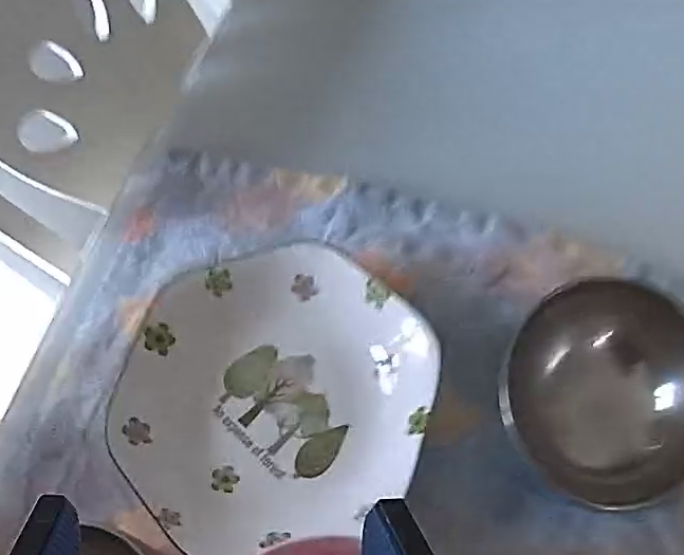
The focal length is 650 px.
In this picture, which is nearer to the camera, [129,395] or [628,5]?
[129,395]

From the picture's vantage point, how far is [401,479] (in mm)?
345

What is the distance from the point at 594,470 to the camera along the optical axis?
1.004ft

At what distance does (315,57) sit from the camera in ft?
1.685

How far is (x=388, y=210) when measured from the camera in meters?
0.437

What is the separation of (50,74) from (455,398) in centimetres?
39.0

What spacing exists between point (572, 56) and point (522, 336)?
0.266 meters

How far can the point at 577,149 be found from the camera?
0.439 m

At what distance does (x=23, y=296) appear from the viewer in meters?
1.338

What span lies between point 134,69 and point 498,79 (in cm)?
30.8

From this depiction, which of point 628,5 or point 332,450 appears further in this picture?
point 628,5

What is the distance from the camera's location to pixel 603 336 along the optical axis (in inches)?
13.22

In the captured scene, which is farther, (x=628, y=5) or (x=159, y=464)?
(x=628, y=5)

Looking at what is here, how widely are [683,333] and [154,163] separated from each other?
39.1 centimetres

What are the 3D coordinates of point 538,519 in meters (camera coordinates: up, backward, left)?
(-0.129, -0.335, -0.114)

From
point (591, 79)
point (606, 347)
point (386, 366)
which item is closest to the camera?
point (606, 347)

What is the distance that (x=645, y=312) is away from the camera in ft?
1.074

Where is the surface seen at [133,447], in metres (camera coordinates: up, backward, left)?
(-0.107, -0.384, 0.129)

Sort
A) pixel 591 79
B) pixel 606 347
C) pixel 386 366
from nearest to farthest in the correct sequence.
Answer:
1. pixel 606 347
2. pixel 386 366
3. pixel 591 79

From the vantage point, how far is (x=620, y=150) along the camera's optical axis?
0.434 m

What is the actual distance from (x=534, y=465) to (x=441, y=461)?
66mm

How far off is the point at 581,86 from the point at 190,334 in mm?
343

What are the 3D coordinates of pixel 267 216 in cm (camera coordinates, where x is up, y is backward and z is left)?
(4.3, -45.0, 5.1)
